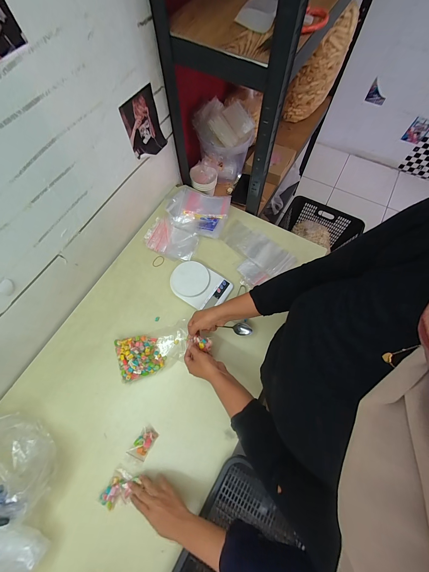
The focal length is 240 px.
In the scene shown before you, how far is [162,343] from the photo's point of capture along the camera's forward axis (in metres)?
0.68

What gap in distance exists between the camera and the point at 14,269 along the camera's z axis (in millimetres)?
515

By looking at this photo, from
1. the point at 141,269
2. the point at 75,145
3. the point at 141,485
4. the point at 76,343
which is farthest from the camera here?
the point at 141,269

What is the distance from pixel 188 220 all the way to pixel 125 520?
33.06 inches

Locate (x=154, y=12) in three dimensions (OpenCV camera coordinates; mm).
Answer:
(-122, -554, 480)

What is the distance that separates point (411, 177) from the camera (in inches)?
73.20

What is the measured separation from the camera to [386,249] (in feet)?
0.93

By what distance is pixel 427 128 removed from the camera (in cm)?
160.5

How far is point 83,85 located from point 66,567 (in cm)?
102.7

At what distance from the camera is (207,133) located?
837mm

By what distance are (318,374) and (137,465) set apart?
560 millimetres

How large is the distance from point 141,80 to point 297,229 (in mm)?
1140

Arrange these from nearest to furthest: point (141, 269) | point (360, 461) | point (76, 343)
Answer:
point (360, 461)
point (76, 343)
point (141, 269)

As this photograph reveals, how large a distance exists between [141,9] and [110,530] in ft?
3.77

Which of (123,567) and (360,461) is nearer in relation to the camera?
(360,461)

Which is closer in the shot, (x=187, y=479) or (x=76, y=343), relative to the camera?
(x=187, y=479)

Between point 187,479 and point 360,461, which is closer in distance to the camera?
point 360,461

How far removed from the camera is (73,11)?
380mm

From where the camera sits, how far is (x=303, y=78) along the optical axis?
101.8 centimetres

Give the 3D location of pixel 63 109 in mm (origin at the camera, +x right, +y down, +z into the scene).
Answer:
(-283, -332, 444)

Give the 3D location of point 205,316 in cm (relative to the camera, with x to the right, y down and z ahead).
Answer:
(-2.3, 7.5, 58.4)

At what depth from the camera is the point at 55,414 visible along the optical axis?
63.9cm

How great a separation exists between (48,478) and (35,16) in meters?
0.84
